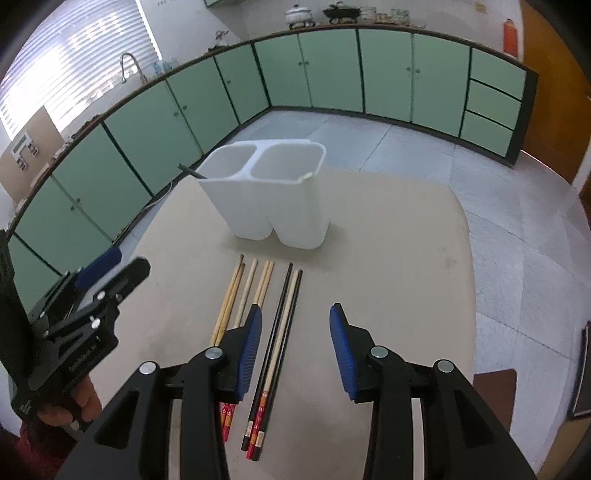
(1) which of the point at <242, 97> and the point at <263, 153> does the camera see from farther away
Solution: point at <242, 97>
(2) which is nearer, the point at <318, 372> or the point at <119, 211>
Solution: point at <318, 372>
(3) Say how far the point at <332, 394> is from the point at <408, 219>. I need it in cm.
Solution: 25.0
